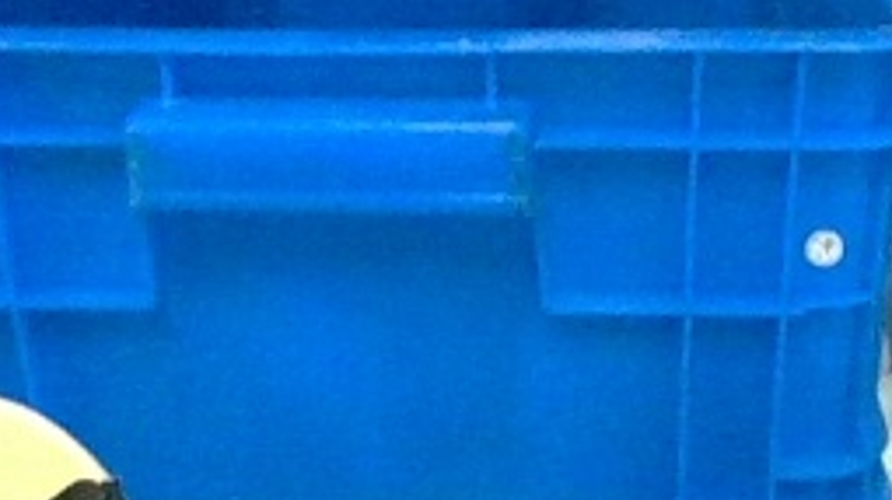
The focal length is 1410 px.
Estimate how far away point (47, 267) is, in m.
0.39
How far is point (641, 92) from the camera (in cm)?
36.0
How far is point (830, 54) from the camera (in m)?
0.35
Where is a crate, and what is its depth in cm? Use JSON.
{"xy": [379, 180], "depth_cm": 35.9}
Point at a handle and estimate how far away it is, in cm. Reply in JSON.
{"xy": [201, 155], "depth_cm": 35.8}
